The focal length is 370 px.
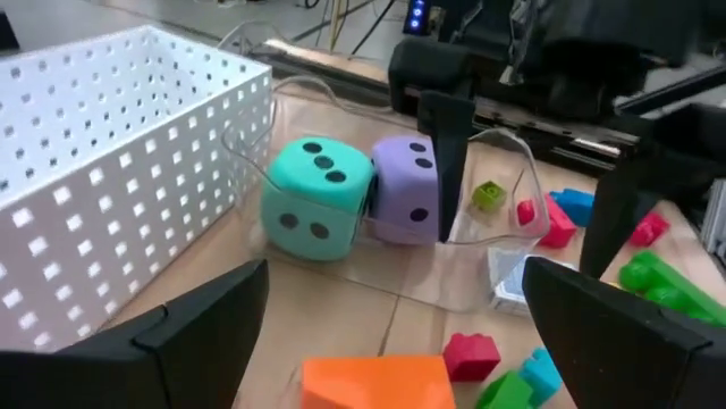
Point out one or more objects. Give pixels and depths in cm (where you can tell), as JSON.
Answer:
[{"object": "purple die", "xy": [407, 188], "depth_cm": 32.4}, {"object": "clear plastic container", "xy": [488, 228]}, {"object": "teal die", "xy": [315, 198], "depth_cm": 28.8}]

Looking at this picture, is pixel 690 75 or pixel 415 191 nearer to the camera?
pixel 415 191

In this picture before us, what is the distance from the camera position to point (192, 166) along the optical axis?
28.7 cm

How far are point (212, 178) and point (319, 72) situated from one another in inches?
14.99

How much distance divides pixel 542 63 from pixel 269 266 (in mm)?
253

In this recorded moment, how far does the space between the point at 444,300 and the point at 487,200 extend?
0.166 m

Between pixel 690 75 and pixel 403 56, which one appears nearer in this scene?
pixel 403 56

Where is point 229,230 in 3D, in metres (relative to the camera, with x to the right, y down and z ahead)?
(-0.128, 0.020, 0.344)

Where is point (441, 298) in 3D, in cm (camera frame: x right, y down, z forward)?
(6.7, 7.9, 32.4)

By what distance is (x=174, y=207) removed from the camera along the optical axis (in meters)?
0.284

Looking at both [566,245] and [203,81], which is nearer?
[203,81]

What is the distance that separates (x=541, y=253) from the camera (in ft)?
1.333

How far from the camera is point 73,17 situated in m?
2.859

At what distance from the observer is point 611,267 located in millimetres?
411

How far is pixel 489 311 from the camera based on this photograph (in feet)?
1.081

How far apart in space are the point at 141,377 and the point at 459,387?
0.261 meters

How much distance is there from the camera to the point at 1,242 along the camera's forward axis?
171 millimetres

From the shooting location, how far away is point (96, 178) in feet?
0.687
